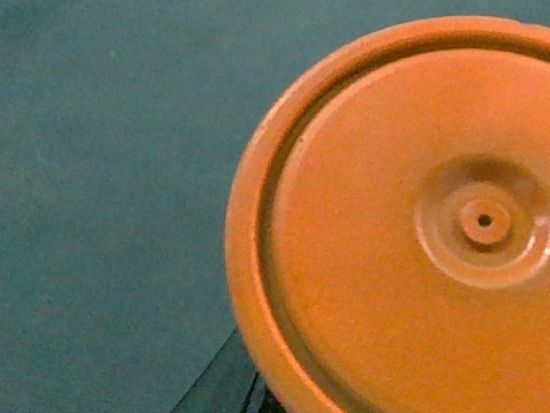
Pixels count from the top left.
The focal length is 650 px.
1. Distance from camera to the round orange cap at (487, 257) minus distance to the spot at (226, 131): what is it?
Approx. -0.450 meters.
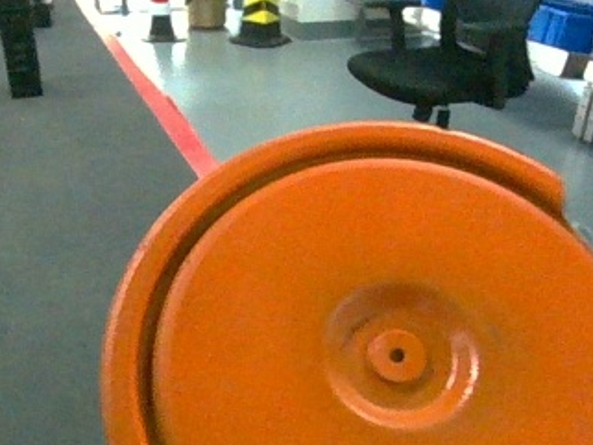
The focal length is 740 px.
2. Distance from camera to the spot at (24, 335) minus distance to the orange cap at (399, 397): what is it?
Approx. 0.419 meters.
